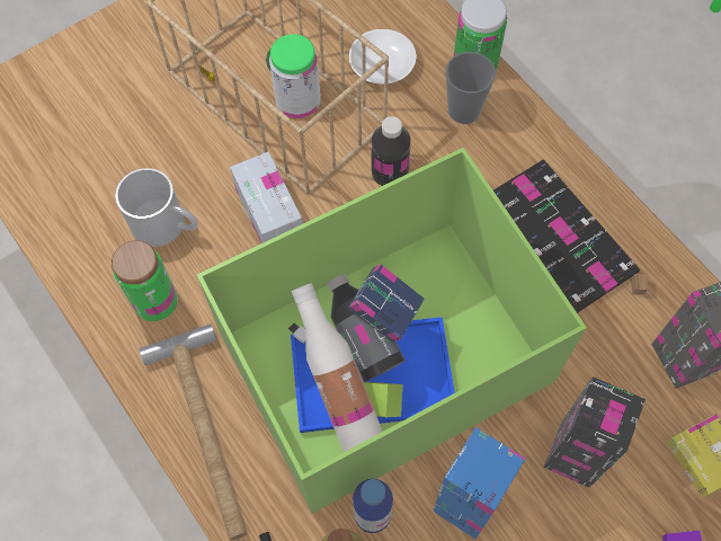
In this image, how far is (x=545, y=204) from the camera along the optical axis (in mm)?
1497

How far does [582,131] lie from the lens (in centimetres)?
232.4

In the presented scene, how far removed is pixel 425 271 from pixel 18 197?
2.171 feet

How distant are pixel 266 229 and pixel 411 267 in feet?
0.76

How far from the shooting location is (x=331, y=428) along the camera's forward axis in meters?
1.35

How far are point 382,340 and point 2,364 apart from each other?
1126mm

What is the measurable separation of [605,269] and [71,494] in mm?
1198

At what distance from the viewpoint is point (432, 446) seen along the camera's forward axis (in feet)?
4.39

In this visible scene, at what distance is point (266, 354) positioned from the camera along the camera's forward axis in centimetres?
140.5

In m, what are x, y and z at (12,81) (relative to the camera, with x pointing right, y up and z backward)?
(-0.592, 0.321, -1.615)

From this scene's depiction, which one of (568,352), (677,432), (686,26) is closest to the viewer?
(568,352)

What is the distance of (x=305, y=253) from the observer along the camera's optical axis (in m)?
1.32

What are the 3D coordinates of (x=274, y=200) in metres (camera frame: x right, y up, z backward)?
(-0.130, 0.106, -1.432)

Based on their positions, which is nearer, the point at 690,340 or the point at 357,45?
the point at 690,340

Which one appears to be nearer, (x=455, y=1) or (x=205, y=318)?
(x=205, y=318)

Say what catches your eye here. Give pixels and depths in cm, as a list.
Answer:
- box (477, 482): 111.0 cm
- bowl (392, 46): 162.9 cm
- jar (481, 28): 148.7 cm
- mug (149, 200): 151.0 cm

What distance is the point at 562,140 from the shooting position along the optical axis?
61.32 inches

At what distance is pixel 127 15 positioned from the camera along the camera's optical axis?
1671mm
